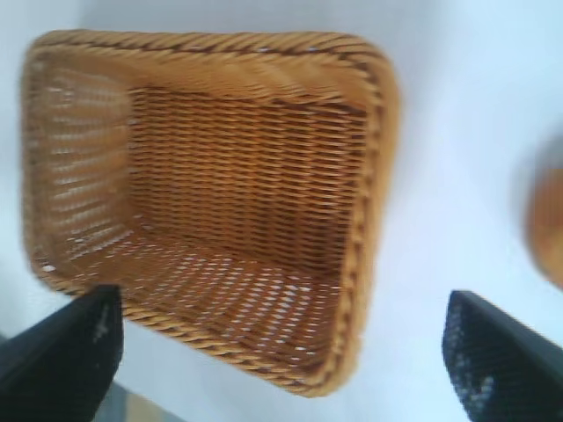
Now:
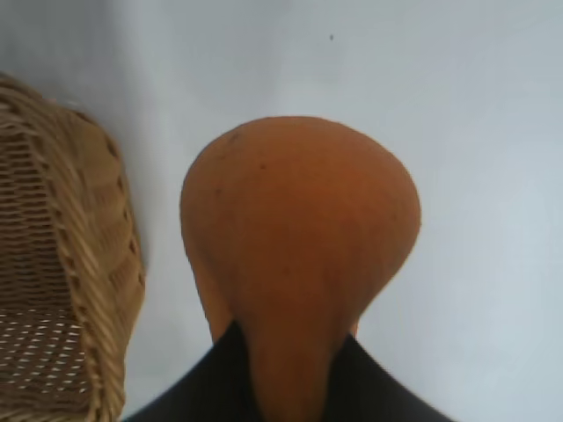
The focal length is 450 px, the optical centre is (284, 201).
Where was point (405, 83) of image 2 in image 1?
out of view
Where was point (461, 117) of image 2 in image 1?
out of view
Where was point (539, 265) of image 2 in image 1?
out of view
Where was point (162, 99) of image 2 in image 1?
[442, 90]
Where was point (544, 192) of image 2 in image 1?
out of view
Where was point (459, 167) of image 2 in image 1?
out of view
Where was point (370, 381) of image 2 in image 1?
on the gripper
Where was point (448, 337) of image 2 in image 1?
out of view
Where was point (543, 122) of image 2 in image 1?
out of view
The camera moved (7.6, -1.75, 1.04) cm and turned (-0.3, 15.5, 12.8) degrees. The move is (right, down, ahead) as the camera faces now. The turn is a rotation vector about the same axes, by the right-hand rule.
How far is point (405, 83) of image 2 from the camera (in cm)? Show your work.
Match in image 1: out of view, so can't triangulate
Depth ~ 25.1 cm
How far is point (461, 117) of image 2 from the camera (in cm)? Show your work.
Match in image 1: out of view, so can't triangulate
Depth ~ 25.2 cm
